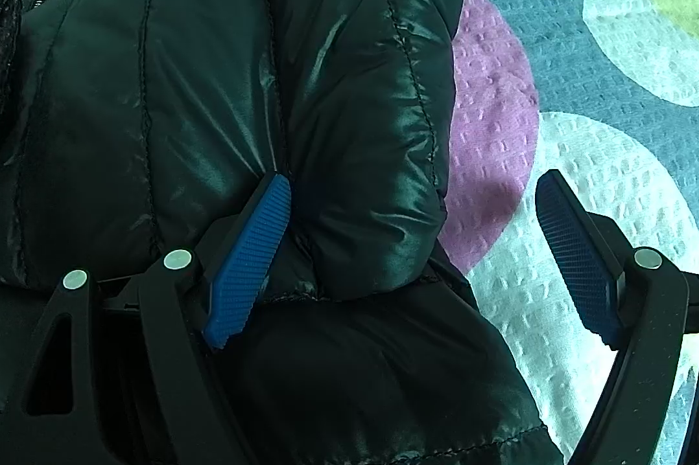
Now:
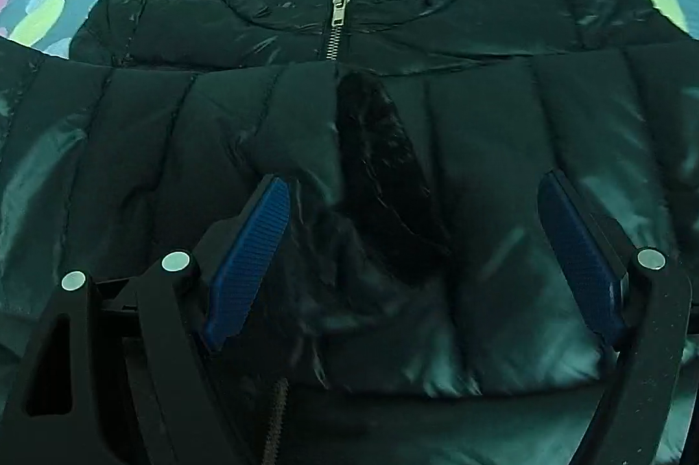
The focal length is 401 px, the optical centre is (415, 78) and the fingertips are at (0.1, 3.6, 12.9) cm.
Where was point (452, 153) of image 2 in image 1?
[59, 44]
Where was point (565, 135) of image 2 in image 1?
[155, 5]
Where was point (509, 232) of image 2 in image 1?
[80, 103]
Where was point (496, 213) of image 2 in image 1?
[68, 90]
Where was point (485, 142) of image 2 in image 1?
[85, 28]
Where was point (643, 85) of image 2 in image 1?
out of view
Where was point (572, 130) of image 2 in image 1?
[164, 0]
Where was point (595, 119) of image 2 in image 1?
out of view
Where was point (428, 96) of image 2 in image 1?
[71, 4]
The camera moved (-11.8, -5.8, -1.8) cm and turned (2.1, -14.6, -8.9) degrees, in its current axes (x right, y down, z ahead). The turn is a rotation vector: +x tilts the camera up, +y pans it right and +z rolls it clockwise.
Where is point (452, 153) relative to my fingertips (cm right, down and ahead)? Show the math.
Match in image 1: (59, 44)
Lens distortion: too large to triangulate
Depth ≈ 15.9 cm
Right of the camera = (x - centre x) * depth / focal length = (452 - 415) * 15.9 / 401 = 1.5 cm
Down from the camera = (y - centre y) * depth / focal length = (153 - 78) * 15.9 / 401 = 3.0 cm
From the fingertips = (right, down, depth) - fingertips = (1.5, 3.0, 15.9) - (0.1, 3.6, 12.9) = (1.4, -0.6, 3.0) cm
Between the fingers? no
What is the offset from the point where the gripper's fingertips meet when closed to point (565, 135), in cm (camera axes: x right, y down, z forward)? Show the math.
Match in image 1: (155, 5)
Lens distortion: too large to triangulate
Depth ≈ 16.4 cm
Right of the camera ≈ 6.5 cm
Down from the camera ≈ 2.5 cm
From the fingertips = (right, down, depth) - fingertips = (6.5, 2.5, 16.4) - (0.1, 3.6, 12.9) = (6.4, -1.1, 3.5) cm
Between the fingers? no
